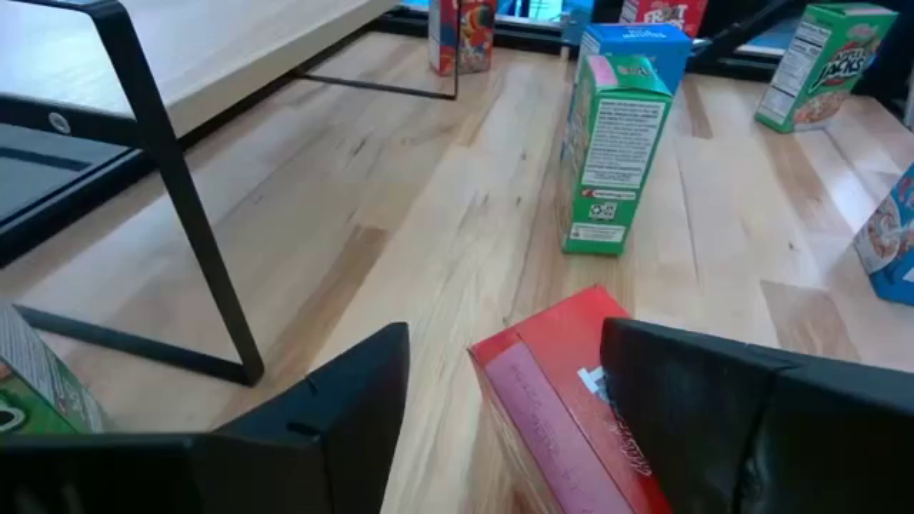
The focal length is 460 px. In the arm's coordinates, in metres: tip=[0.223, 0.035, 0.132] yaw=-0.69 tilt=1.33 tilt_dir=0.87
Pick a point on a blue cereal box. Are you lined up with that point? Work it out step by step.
Blue cereal box: pixel (883, 242)
Where the gripper would land if lowered vertically: (503, 350)
Error right in the image ≈ 0.300 m
Error up in the image ≈ 0.204 m
Image right, in the arm's axes = (cos(yaw), sin(yaw)) = (cos(-0.69), sin(-0.69)) = (0.771, -0.637)
Image up, in the arm's axes = (-sin(yaw), cos(yaw)) = (0.637, 0.771)
Move = error right × image right + error up × image up = 0.300 × (0.771, -0.637) + 0.204 × (0.637, 0.771) = (0.361, -0.034) m
Target = tip + move = (0.223, 0.035) + (0.361, -0.034) = (0.584, 0.001) m
Distance to move = √(0.361² + (-0.034)²) = 0.363 m
Lined up (within 0.02 m)? 0.363 ≥ 0.02, so no
